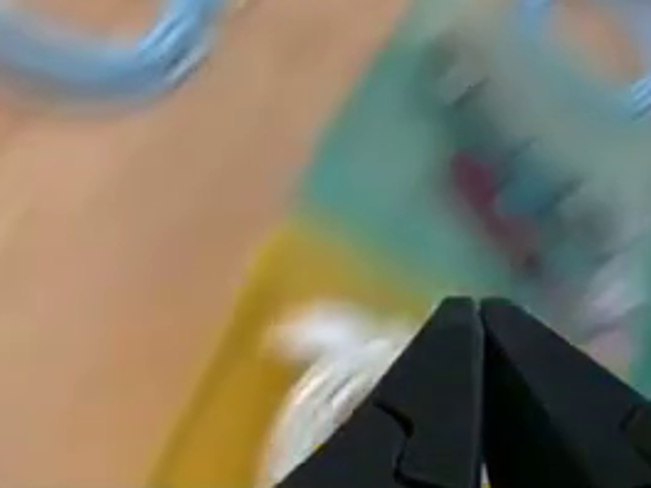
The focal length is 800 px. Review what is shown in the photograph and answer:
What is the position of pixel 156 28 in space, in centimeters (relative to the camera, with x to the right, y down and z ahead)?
(-9.4, -12.1, 44.9)

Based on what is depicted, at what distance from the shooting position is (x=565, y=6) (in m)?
0.600

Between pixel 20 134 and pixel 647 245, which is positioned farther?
pixel 647 245

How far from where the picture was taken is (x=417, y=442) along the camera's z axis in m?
0.068

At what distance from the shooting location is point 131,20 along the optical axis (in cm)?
44.7

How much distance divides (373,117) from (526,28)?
0.541 feet

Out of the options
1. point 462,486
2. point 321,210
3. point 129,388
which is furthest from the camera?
point 321,210

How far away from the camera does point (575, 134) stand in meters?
0.547

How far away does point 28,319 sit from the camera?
0.370 m

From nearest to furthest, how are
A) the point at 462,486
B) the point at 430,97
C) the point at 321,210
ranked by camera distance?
the point at 462,486 → the point at 321,210 → the point at 430,97

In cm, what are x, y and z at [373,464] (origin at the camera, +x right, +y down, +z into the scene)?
(0.4, 1.7, 6.4)

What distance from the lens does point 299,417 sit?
0.359 m

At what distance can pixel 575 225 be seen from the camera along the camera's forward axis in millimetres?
515

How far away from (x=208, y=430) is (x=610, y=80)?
0.399 meters

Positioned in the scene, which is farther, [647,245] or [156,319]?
[647,245]

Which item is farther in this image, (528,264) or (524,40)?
(524,40)

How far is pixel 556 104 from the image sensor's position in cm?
55.1

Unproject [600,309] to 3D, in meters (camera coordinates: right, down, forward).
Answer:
(0.174, 0.041, 0.495)

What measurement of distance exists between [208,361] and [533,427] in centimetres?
32.9

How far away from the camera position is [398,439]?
6.8 cm

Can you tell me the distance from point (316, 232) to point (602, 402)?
371mm

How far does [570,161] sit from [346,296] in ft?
0.675

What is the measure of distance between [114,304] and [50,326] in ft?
0.097
